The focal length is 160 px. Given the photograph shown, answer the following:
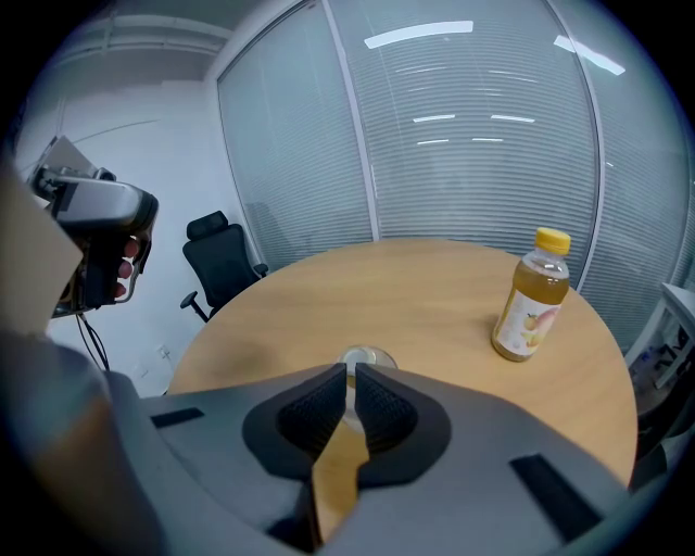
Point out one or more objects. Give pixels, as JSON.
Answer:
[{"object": "small clear round container", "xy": [367, 357]}, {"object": "yellow-capped juice bottle", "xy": [531, 295]}]

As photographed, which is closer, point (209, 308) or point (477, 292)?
point (477, 292)

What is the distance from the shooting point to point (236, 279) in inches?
46.55

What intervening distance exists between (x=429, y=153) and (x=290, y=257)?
1.047 meters

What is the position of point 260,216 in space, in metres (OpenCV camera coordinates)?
(-0.677, -0.492, 1.089)

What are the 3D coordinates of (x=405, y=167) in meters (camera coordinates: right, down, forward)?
(0.230, -0.485, 0.593)

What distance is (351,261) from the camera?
58.4 centimetres

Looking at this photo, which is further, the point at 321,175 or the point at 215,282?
the point at 215,282

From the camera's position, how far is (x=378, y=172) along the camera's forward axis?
0.649 meters

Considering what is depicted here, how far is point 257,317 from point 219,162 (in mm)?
1486

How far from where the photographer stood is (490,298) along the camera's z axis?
277 mm

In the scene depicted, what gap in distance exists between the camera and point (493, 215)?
52.2 cm

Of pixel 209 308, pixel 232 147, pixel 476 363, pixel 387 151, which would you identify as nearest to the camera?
pixel 476 363

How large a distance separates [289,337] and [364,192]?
2.312ft

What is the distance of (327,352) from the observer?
0.249m

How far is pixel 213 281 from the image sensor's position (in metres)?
1.080

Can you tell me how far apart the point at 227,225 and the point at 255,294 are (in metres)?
1.061

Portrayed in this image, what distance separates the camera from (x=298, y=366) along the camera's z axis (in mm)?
231
